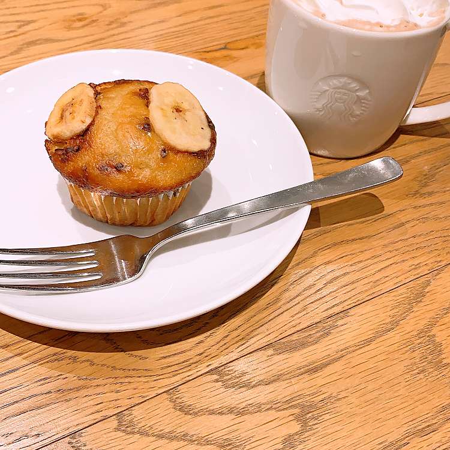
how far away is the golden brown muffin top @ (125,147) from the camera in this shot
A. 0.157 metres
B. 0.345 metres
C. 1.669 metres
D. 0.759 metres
B
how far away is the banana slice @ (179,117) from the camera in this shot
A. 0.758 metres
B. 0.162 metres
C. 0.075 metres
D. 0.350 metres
D
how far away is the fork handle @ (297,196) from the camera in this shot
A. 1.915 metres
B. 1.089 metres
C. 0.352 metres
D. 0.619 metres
C
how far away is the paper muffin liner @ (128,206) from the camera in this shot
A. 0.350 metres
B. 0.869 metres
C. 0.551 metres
A
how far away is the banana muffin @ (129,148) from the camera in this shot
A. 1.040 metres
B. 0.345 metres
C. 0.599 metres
B
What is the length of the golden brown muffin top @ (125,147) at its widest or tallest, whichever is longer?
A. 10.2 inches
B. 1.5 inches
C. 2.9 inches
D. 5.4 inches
C
